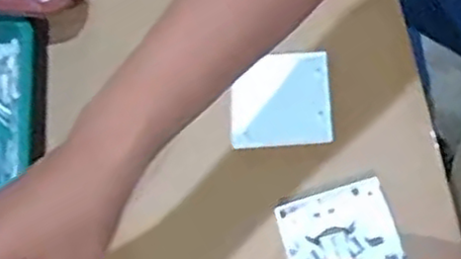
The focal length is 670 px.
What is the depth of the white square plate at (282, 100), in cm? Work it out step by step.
Opposite edges: (230, 100), (331, 100)
True span: about 9.0 cm
Apparent span = 331 - 230 = 101 px
Distance = focal length * true span / apparent span = 670 * 9.0 / 101 = 59.7 cm
